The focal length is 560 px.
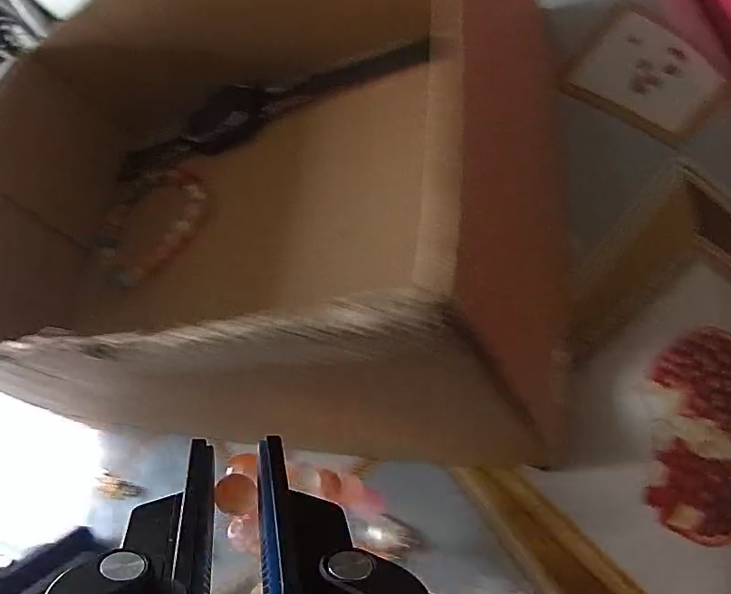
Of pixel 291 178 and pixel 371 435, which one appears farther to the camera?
pixel 291 178

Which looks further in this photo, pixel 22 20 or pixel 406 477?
pixel 22 20

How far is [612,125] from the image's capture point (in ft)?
0.629

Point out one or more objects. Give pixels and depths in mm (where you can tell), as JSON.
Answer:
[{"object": "dark watch", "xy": [238, 118], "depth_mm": 288}, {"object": "beaded bracelet", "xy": [157, 231]}]

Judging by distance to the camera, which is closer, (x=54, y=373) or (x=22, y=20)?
(x=54, y=373)

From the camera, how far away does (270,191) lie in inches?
10.40

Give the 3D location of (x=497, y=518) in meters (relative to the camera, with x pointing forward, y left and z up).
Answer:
(0.153, -0.042, -0.064)

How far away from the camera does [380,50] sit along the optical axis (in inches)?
10.68

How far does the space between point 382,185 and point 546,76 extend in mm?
82

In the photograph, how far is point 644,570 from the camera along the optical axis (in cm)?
12.4

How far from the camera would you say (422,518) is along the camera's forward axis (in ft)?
0.535

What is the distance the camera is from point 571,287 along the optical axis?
17.1 cm

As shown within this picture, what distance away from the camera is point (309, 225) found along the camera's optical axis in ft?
0.788

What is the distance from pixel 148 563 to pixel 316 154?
8.53 inches

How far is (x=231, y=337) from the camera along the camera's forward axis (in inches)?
3.26

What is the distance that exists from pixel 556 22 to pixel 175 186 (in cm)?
22.8

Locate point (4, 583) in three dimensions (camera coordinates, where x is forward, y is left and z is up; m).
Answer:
(0.182, 0.152, -0.128)

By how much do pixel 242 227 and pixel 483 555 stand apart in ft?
0.604
